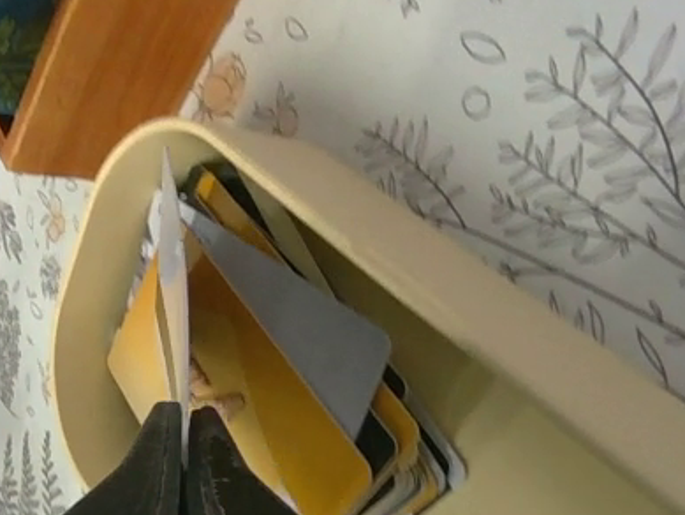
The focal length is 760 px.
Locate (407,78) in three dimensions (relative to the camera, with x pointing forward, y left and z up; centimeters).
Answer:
(18.1, -1.3, 4.0)

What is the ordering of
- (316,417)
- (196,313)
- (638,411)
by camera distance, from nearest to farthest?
1. (638,411)
2. (316,417)
3. (196,313)

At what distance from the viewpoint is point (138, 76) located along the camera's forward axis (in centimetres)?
21.5

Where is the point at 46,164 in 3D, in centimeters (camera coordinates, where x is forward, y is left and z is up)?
(21.8, 8.8, 2.8)

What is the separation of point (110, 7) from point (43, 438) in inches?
7.11

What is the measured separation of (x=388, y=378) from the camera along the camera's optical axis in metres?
0.152

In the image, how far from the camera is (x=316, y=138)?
19.8 cm

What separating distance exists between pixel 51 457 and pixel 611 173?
234mm

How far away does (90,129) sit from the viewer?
21.9cm

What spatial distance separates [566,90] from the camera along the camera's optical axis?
15.7cm

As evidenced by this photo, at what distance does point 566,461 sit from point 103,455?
0.380 feet

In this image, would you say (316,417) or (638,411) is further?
(316,417)

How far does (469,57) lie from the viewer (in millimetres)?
171

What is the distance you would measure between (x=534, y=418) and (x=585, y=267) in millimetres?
30

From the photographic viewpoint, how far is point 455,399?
0.538ft

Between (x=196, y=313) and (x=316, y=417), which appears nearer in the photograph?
(x=316, y=417)

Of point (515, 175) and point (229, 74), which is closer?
point (515, 175)

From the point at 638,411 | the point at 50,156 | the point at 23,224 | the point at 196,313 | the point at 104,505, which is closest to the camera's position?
the point at 104,505

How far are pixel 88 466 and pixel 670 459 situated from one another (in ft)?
0.458

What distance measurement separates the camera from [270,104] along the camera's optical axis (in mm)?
209

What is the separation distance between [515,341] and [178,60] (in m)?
0.139

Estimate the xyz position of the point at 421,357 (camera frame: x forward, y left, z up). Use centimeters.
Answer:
(16.9, -1.6, -2.2)

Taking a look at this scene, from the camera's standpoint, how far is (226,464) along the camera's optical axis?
10.4 cm
